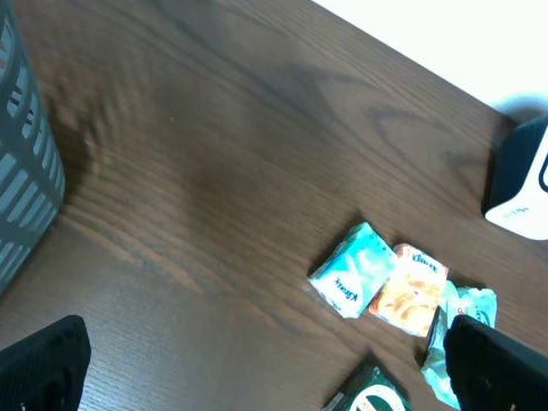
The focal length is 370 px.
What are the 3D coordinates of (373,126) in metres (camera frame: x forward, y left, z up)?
(0.417, -0.111, 0.089)

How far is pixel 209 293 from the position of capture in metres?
0.324

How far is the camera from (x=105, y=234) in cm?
31.1

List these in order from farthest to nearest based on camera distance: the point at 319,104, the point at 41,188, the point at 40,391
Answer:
1. the point at 319,104
2. the point at 41,188
3. the point at 40,391

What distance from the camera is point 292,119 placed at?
1.278ft

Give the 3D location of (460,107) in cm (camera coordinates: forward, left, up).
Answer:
(46.0, -22.9, 12.0)

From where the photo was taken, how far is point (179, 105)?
0.358m

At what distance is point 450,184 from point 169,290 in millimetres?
327

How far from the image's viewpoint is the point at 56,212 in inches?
11.89

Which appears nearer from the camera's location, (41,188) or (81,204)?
(41,188)

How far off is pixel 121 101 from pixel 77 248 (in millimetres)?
141

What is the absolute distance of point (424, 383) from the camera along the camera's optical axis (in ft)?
1.187

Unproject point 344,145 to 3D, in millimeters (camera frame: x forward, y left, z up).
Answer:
(400, -75, 64)

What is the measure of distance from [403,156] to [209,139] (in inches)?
8.51

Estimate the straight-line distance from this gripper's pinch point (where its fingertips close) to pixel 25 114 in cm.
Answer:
16.0

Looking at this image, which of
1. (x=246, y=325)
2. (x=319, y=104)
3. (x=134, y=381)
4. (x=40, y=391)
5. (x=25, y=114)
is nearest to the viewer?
(x=40, y=391)

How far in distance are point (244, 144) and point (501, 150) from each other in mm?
314

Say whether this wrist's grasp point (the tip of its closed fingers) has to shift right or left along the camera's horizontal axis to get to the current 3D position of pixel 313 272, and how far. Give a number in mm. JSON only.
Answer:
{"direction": "right", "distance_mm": 41}

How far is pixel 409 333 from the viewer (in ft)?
1.127

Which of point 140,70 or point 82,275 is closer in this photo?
point 82,275

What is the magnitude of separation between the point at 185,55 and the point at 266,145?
12.3 cm

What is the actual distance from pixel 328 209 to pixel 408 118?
0.513ft

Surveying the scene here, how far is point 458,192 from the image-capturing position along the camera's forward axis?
429mm

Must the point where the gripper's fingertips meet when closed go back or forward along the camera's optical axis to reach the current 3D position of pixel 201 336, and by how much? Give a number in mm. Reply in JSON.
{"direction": "forward", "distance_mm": 219}

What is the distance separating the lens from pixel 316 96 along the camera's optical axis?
1.328ft

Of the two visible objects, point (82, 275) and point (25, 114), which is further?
point (82, 275)

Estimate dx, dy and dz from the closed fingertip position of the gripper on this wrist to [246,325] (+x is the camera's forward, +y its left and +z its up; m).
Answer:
(0.232, 0.021, -0.073)
